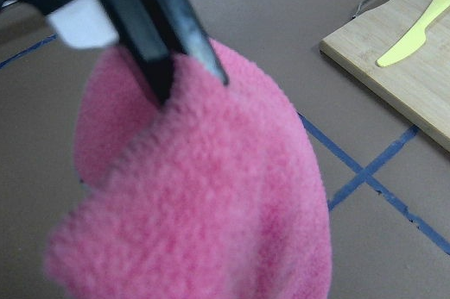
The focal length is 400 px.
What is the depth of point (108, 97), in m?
0.129
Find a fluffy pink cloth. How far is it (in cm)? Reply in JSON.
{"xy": [204, 211], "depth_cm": 9.6}
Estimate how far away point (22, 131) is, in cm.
47.9
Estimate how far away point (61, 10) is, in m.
0.098
